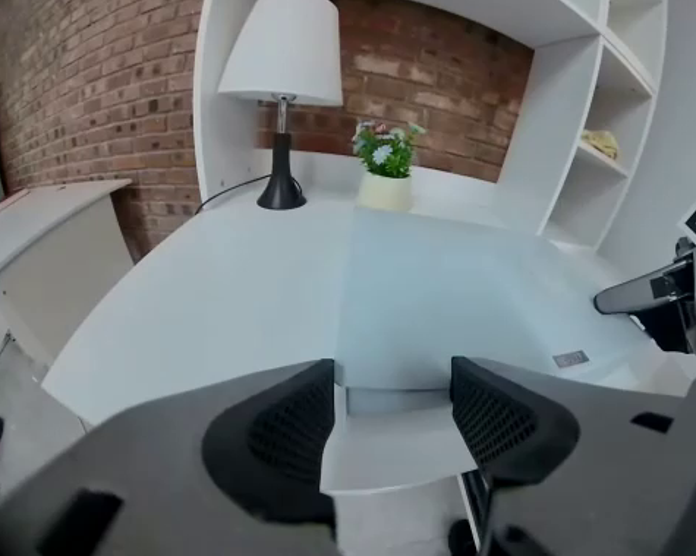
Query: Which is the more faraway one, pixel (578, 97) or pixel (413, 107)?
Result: Pixel (413, 107).
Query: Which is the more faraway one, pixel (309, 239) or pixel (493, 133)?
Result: Pixel (493, 133).
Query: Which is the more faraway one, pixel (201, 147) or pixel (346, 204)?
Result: Pixel (346, 204).
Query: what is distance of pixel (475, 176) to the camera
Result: ~59.3cm.
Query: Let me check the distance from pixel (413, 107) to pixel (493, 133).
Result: ~27.0cm.
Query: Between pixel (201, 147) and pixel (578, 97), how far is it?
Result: ~73.3cm.
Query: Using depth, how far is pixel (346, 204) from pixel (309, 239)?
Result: ~16.8cm.
